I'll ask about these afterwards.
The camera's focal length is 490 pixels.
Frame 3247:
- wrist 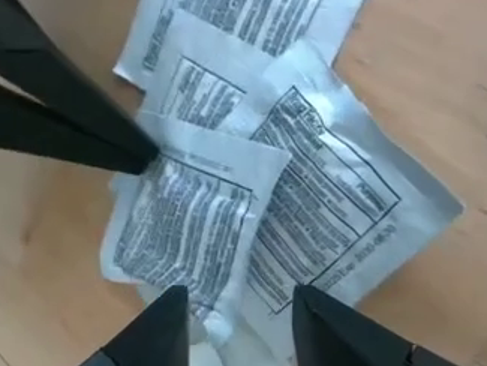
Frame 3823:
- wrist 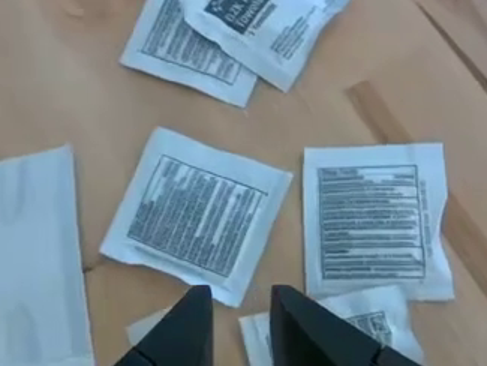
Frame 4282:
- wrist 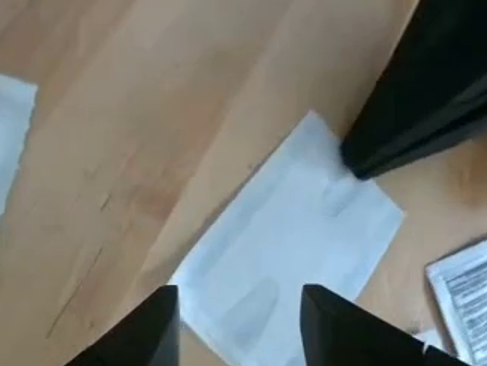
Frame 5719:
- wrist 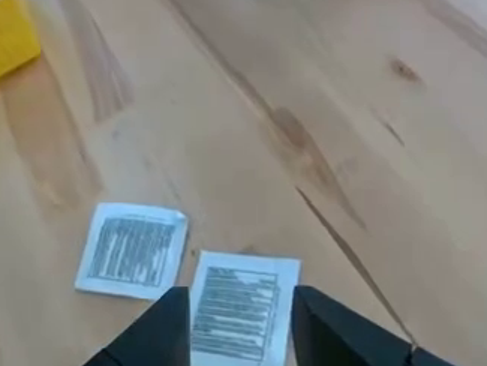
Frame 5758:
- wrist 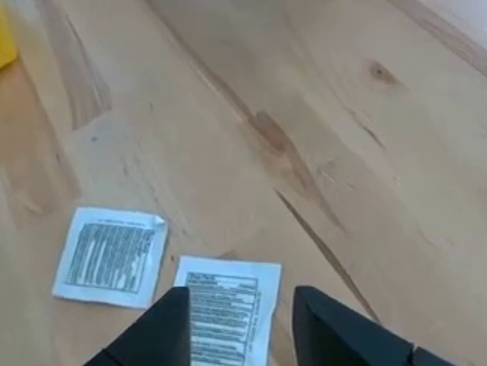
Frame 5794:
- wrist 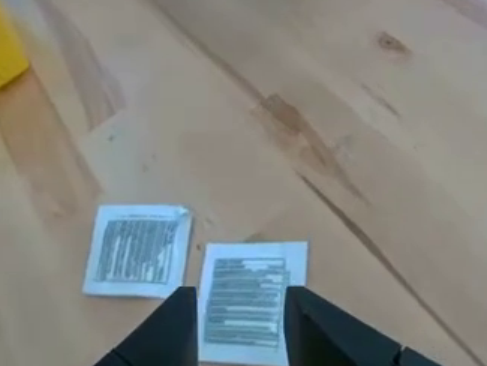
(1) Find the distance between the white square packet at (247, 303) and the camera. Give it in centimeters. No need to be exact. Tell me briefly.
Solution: Looking through the camera, the white square packet at (247, 303) is about 22 cm away.
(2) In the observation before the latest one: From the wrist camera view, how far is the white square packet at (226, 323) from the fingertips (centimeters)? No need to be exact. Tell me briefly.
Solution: The white square packet at (226, 323) lies roughly 11 cm from the fingertips.
